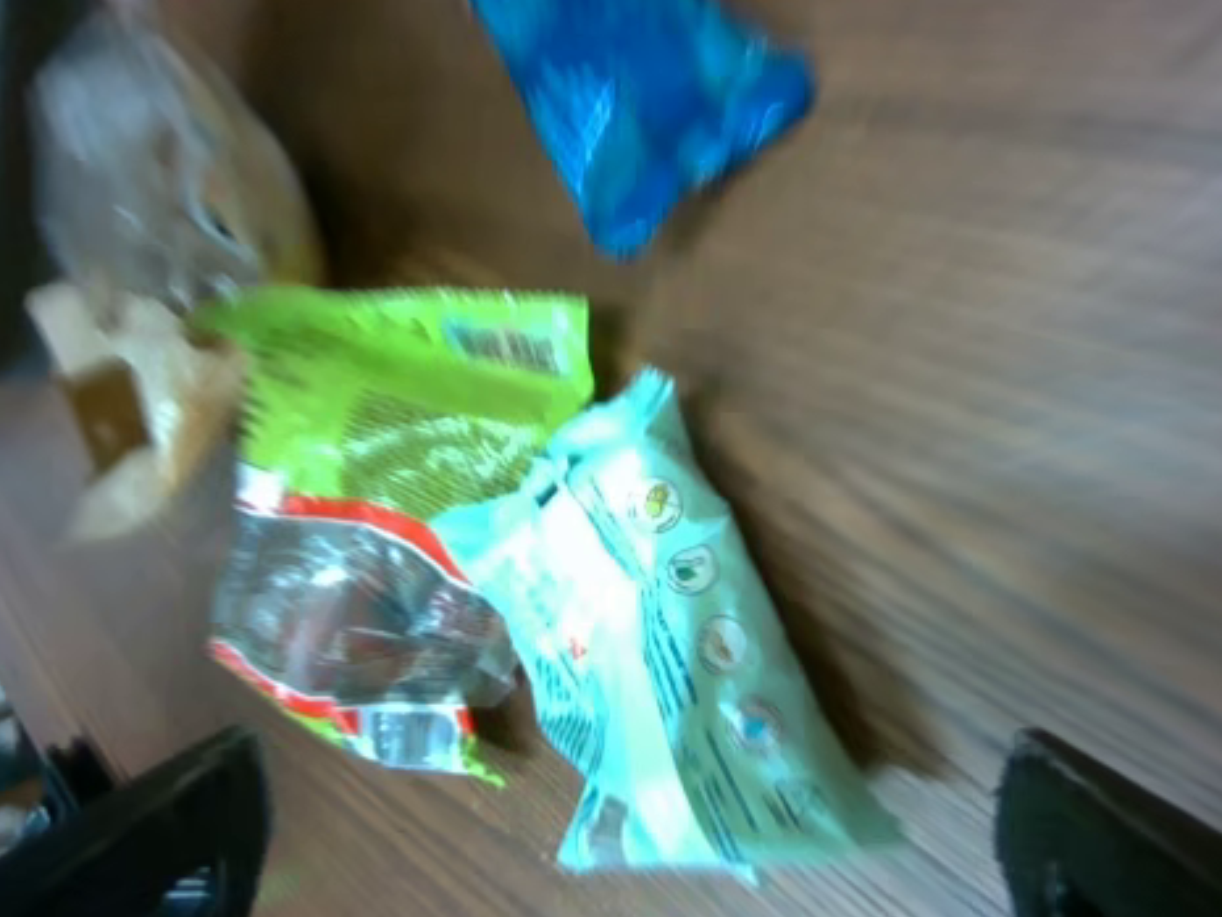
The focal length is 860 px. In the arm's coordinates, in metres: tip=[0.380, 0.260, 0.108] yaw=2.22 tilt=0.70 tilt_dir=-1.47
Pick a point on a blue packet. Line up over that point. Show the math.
Blue packet: at (655, 85)
Going straight down, the gripper lands at: (943, 579)
Gap right in the image: about -0.061 m
Gap up in the image: about 0.113 m
Image right, in the arm's axes = (cos(yaw), sin(yaw)) = (cos(2.22), sin(2.22)) = (-0.605, 0.797)
Image up, in the arm's axes = (-sin(yaw), cos(yaw)) = (-0.797, -0.605)
Move = gap right * image right + gap up * image up = -0.061 * (-0.605, 0.797) + 0.113 * (-0.797, -0.605) = (-0.053, -0.117) m
Target = tip + move = (0.380, 0.260) + (-0.053, -0.117) = (0.327, 0.143) m
Length of the move = sqrt((-0.053)^2 + (-0.117)^2) = 0.128 m
Lined up before the move (within 0.02 m)? 0.128 >= 0.02, so no
